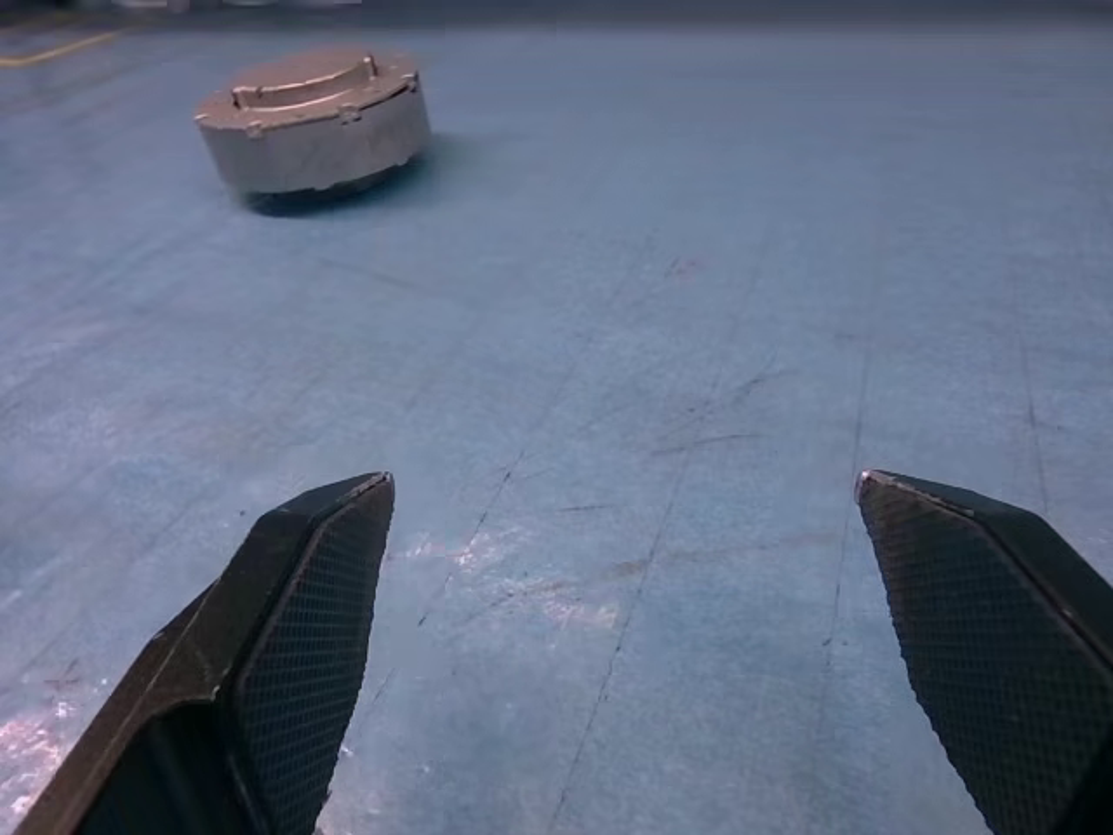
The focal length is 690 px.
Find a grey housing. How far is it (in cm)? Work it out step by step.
Position in the image: (319, 120)
Edges: (208, 146), (422, 96)
Size in the image = √((422 − 208)² + (146 − 96)²) = 220 px
Real size ≈ 9.3 cm
Depth = focal length × real size ÷ size in the image = 690 × 9.3 ÷ 220 = 29.2 cm
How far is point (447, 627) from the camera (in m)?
0.138
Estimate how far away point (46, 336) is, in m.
0.241
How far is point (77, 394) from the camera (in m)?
0.213
